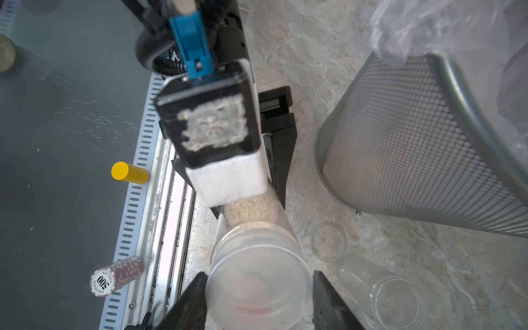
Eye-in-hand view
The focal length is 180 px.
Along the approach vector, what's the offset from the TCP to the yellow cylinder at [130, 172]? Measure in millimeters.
226 mm.
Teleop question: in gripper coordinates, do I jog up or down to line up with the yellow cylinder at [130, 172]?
Down.
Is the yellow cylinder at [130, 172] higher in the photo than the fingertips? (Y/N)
Y.
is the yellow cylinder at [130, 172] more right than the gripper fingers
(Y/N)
N.
